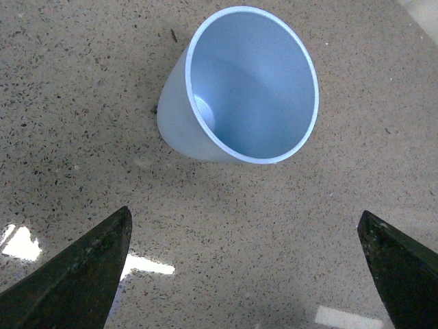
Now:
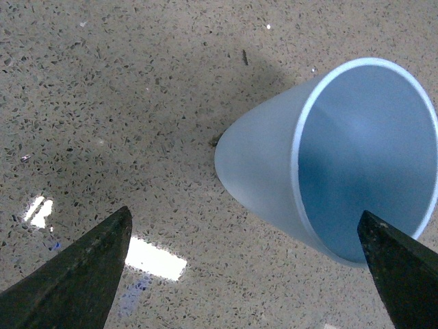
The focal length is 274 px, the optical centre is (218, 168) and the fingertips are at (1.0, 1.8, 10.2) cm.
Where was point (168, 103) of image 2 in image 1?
[110, 79]
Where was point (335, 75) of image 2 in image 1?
[205, 26]
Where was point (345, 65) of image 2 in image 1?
[213, 16]
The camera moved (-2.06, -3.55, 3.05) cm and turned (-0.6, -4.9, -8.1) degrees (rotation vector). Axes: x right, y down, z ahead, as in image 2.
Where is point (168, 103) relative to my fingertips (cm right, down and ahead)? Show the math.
Same point in image 1: (110, 79)
Lens distortion: small
With the camera's turn undone = (110, 79) rotated by (0.6, 4.9, 8.1) degrees = (149, 66)
Shift in y = 66 - 103 = -37 px
Pixels from centre = 66 - 168 = -102 px
Depth = (focal length * move down - pixels from centre * move ahead) / shift = (274 * (-3.55) - (-102) * 3.05) / (-37) = (-972.7 - (-311.1)) / (-37) = -661.6 / (-37) = 17.9 cm
Right of the camera = (x - centre x) * depth / focal length = (168 - 218) * 17.9 / 274 = -3.3 cm
Down from the camera = (y - centre y) * depth / focal length = (103 - 168) * 17.9 / 274 = -4.2 cm
Offset = (right, down, depth) - fingertips = (-3.3, -4.2, 17.9) - (1.0, 1.8, 10.2) = (-4.3, -6.0, 7.7) cm
Between the fingers? no
